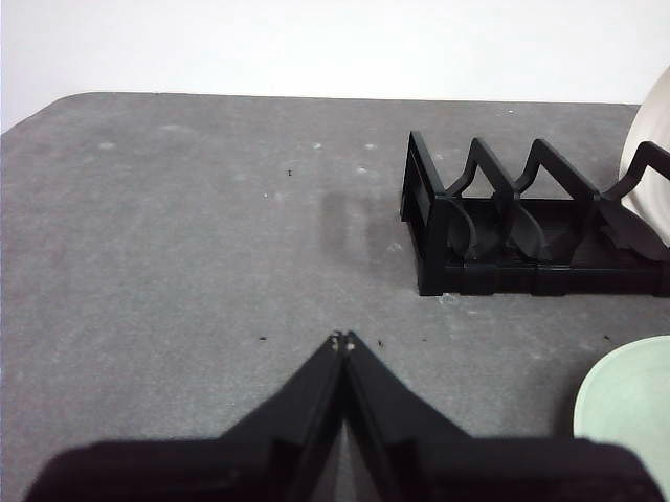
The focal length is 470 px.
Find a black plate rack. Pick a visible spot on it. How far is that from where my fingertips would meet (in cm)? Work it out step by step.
Where the fingertips would meet: pixel (342, 347), depth ≈ 13.3 cm
Black plate rack: pixel (504, 243), depth ≈ 37.2 cm
Forward = object depth − fingertip depth = 37.2 − 13.3 = 23.9 cm
Right of the fingertips ≈ 12.6 cm
Down from the fingertips ≈ -3.4 cm
Total distance = √(forward² + right² + down²) = √(23.9² + 12.6² + (-3.4)²) = 27.2 cm
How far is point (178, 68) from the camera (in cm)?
69.5
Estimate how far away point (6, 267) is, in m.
0.351
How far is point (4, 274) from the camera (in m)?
0.343
